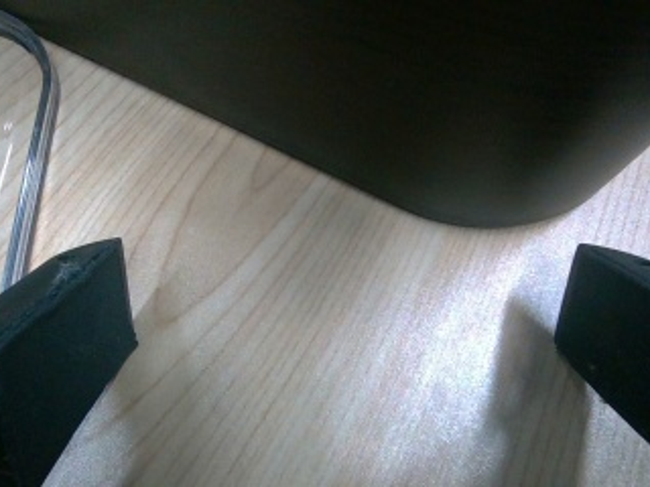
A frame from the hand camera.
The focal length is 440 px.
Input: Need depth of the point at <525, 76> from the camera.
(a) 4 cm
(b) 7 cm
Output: b
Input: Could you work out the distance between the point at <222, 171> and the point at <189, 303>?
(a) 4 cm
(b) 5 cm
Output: a
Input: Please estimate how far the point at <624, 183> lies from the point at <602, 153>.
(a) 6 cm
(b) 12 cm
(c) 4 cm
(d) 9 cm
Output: c
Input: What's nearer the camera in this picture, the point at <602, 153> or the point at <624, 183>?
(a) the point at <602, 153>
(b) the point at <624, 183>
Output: a
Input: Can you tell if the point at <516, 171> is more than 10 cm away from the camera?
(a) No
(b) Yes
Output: a
